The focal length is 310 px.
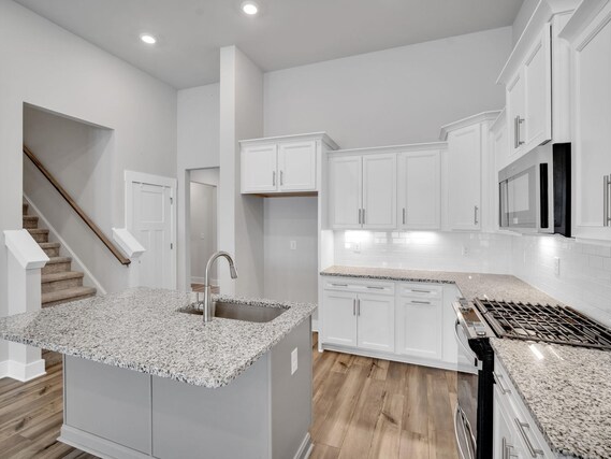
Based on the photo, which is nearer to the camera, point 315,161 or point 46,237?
point 315,161

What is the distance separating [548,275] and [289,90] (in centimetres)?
356

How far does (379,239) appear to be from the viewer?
3.75m

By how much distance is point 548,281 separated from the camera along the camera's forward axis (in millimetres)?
2297

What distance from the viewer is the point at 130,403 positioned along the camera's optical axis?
1733 millimetres

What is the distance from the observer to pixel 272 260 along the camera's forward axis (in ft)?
14.1

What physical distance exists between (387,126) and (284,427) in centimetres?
333

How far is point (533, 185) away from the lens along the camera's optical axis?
1557 millimetres

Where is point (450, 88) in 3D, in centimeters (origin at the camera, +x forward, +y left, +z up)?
(355, -165, 160)

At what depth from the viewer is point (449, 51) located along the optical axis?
11.6 ft

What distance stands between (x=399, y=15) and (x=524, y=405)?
3484 millimetres

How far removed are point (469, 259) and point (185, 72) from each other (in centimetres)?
445

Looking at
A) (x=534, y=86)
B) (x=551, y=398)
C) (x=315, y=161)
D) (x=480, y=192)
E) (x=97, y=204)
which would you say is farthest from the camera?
(x=97, y=204)

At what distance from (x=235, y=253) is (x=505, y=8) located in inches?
147

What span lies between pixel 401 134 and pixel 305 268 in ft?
6.65

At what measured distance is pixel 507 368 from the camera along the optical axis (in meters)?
1.18

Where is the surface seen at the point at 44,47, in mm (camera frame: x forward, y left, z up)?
(3288, 2723, 1895)

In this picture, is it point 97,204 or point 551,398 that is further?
point 97,204

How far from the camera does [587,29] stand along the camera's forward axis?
1175mm

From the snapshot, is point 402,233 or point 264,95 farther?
point 264,95

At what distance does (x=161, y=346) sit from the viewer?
4.35 ft

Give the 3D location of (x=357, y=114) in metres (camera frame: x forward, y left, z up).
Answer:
(3.93, -0.65, 1.44)

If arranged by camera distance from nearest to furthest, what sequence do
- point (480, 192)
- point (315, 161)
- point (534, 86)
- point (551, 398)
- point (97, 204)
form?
point (551, 398) → point (534, 86) → point (480, 192) → point (315, 161) → point (97, 204)
